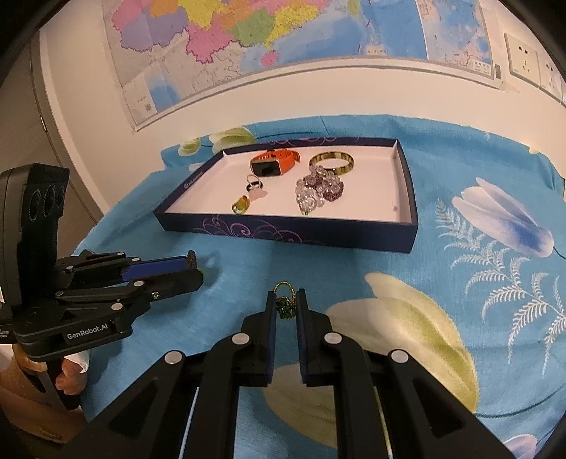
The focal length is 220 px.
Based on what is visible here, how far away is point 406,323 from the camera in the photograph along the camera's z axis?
117 millimetres

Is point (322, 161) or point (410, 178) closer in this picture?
point (410, 178)

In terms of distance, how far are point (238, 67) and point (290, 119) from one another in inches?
6.10

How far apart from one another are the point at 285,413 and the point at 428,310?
112mm

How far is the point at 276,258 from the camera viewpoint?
7.33 inches

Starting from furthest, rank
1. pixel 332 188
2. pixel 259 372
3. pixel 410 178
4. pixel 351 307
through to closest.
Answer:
pixel 332 188
pixel 410 178
pixel 351 307
pixel 259 372

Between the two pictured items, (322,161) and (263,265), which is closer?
(263,265)

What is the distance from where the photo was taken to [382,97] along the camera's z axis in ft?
0.91

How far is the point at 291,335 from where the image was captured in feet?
0.44

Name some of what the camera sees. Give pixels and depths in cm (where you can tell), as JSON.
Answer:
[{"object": "amber pendant", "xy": [241, 206], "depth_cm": 24.3}, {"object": "crystal bead bracelet", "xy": [318, 189]}, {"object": "map", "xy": [248, 42]}, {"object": "dark green charm", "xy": [286, 308], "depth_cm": 12.5}, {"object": "orange watch", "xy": [274, 163], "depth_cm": 27.6}, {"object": "dark blue tray", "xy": [283, 230], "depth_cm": 18.5}]

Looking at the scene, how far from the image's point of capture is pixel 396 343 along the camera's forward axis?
111 millimetres

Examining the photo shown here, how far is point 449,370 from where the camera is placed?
8.5 centimetres

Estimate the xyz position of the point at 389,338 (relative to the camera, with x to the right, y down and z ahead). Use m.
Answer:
(0.066, 0.059, 0.115)

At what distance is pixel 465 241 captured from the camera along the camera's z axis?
0.15 metres

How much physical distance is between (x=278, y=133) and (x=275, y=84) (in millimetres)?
103

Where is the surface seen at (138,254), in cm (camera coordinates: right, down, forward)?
(-19.7, 1.4, 24.6)

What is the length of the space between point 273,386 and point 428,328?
10.4 centimetres

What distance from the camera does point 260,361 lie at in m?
0.07
